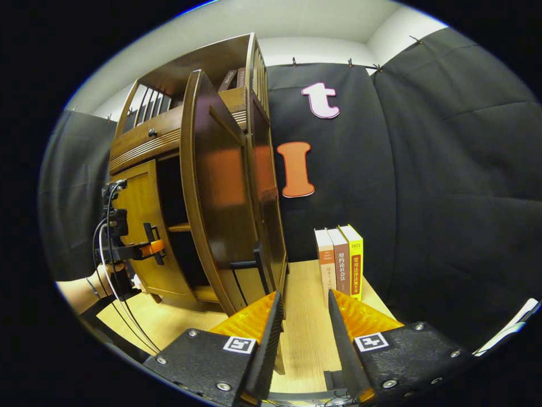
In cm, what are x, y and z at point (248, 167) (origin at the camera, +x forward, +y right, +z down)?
(43.5, -5.7, -10.1)

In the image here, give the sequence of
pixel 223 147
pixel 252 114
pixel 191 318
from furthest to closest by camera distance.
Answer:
pixel 191 318 > pixel 252 114 > pixel 223 147

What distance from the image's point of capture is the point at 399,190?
2.876 feet

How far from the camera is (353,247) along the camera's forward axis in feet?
1.521

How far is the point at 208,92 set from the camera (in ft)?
0.501

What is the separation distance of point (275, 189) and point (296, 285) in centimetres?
50.3

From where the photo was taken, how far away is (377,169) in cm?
91.5

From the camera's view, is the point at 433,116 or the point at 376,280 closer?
the point at 433,116

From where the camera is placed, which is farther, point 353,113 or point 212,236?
point 353,113

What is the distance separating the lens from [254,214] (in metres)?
0.443

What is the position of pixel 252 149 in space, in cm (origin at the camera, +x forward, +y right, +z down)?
(42.9, -5.0, -15.0)

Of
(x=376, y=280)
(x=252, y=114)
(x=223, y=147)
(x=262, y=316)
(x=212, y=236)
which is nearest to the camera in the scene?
(x=262, y=316)

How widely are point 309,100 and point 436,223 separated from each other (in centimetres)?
108.2

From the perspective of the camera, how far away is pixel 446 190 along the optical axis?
546 millimetres

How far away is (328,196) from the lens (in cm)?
98.5

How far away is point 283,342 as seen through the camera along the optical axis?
0.390m

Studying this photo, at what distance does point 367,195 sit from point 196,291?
3.383 feet

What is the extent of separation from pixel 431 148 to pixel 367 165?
1.334 feet

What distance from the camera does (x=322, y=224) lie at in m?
1.007

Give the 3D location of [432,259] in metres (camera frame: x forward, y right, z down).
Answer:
(0.634, 0.845, 0.342)

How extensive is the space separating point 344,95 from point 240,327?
1.294 metres

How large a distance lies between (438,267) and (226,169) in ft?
3.515

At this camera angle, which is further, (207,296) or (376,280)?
(376,280)
